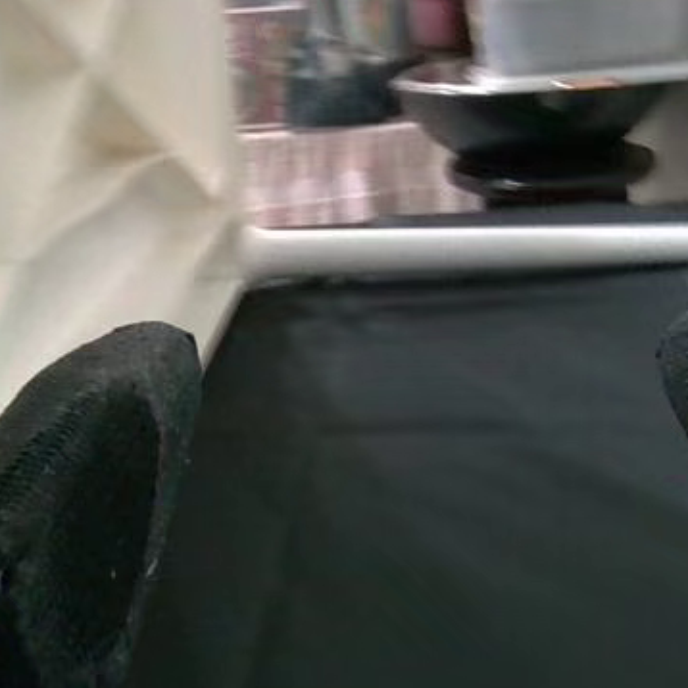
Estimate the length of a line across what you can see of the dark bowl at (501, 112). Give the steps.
Real size ≈ 30.8 cm
Edges: (400, 100), (633, 128)
Apparent size = sqrt((633 - 400)^2 + (128 - 100)^2) = 235 px
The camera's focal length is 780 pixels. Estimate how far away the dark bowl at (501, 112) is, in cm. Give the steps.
Distance from the camera = focal length * real size / apparent size = 780 * 30.8 / 235 = 102.2 cm
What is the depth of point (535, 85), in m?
0.917
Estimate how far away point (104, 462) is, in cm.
7.4
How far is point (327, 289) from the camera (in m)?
0.539
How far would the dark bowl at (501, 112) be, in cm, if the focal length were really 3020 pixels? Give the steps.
Distance from the camera = focal length * real size / apparent size = 3020 * 30.8 / 235 = 395.8 cm
